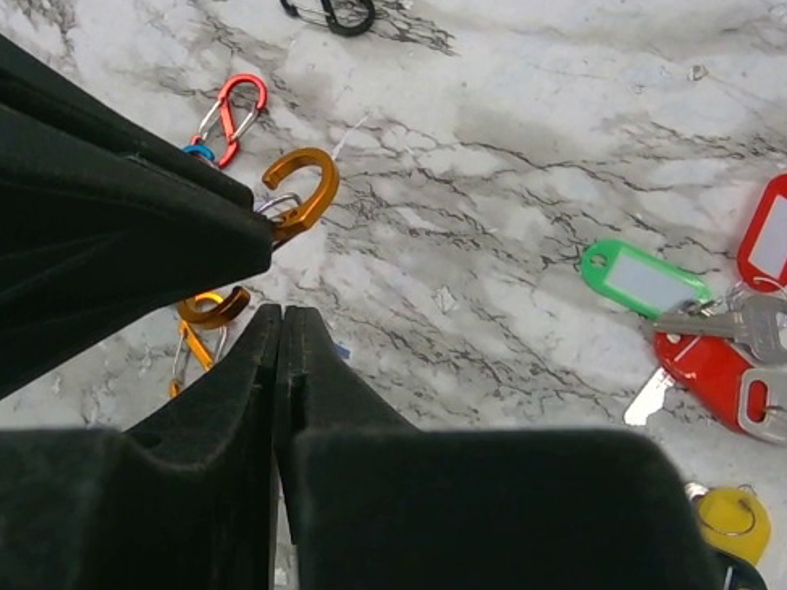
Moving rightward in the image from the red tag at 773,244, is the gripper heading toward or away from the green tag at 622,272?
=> away from
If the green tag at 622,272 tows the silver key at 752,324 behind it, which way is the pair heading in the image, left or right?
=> left
